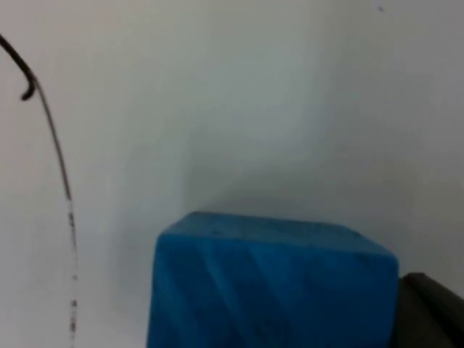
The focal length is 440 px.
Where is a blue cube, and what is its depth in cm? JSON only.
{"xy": [272, 283], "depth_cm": 8.8}
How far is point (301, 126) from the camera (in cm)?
13.3
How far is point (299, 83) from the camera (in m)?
0.132
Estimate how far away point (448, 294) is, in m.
0.103
